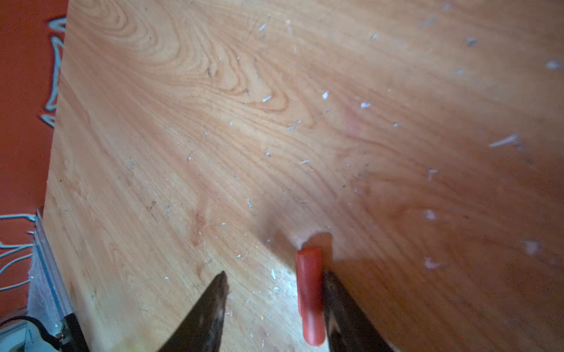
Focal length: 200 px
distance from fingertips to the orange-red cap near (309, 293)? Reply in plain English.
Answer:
Approximately 18 mm.
